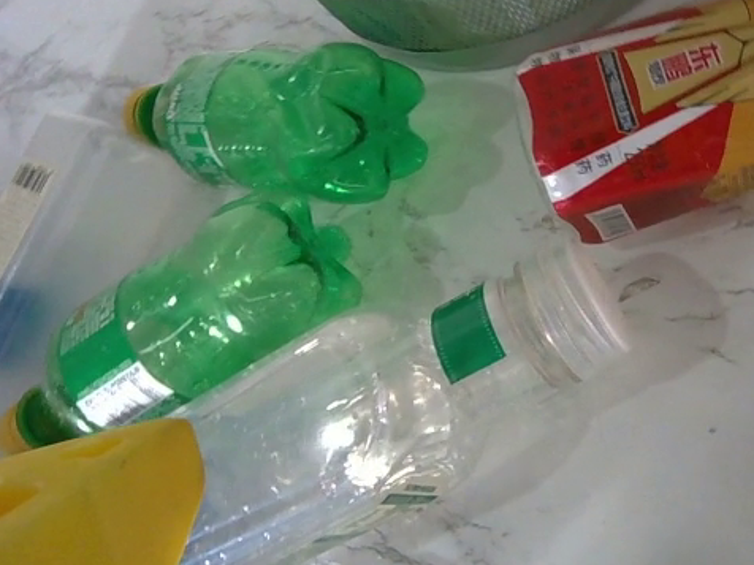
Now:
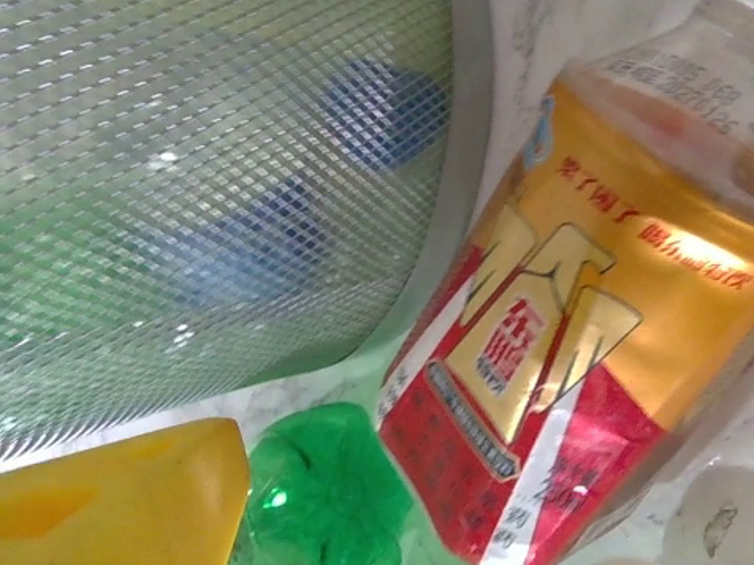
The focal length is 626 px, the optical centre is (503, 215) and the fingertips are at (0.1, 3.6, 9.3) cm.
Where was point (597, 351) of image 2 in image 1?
[737, 95]
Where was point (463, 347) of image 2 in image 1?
[646, 52]
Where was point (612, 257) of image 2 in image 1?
out of view
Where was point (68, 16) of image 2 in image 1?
out of view
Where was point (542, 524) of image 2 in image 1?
[612, 174]
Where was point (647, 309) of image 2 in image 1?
out of view
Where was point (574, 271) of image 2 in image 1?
out of view
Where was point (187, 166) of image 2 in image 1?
out of view
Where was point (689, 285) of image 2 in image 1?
out of view
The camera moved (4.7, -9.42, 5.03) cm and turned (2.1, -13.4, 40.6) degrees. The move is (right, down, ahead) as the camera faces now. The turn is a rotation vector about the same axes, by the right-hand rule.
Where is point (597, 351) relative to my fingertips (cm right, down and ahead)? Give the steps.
Same point in image 1: (737, 95)
Lens distortion: small
Without the rotation = (737, 95) rotated by (-2.1, 13.4, -40.6) degrees = (759, -80)
Parallax in y = -80 − 351 = -431 px
Pixels from centre = -80 − 215 = -295 px
Depth = (focal length × move down − pixels from centre × move ahead) ÷ parallax = (626 × (-9.42) − (-295) × 5.03) ÷ (-431) = (-5896.92 − (-1483.85)) ÷ (-431) = -4413.07 ÷ (-431) = 10.2 cm
Right of the camera = (x − centre x) × depth ÷ focal length = (597 − 503) × 10.2 ÷ 626 = 1.5 cm
Down from the camera = (y − centre y) × depth ÷ focal length = (351 − 215) × 10.2 ÷ 626 = 2.2 cm
Offset = (right, down, depth) − fingertips = (1.5, 2.2, 10.2) − (0.1, 3.6, 9.3) = (1.4, -1.4, 0.9) cm
If I closed now, would that point be between the fingertips? maybe
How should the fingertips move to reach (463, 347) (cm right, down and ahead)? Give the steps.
Same point in image 1: (646, 52)
Lens distortion: small
Without the rotation = (646, 52) rotated by (-2.1, 13.4, -40.6) degrees = (651, -41)
Parallax in y = -41 − 347 = -388 px
Pixels from centre = -41 − 215 = -256 px
Depth = (focal length × move down − pixels from centre × move ahead) ÷ parallax = (626 × (-9.42) − (-256) × 5.03) ÷ (-388) = (-5896.92 − (-1287.68)) ÷ (-388) = -4609.24 ÷ (-388) = 11.9 cm
Right of the camera = (x − centre x) × depth ÷ focal length = (463 − 503) × 11.9 ÷ 626 = -0.8 cm
Down from the camera = (y − centre y) × depth ÷ focal length = (347 − 215) × 11.9 ÷ 626 = 2.5 cm
Offset = (right, down, depth) − fingertips = (-0.8, 2.5, 11.9) − (0.1, 3.6, 9.3) = (-0.9, -1.1, 2.6) cm
If I closed now, would that point be between the fingertips? no
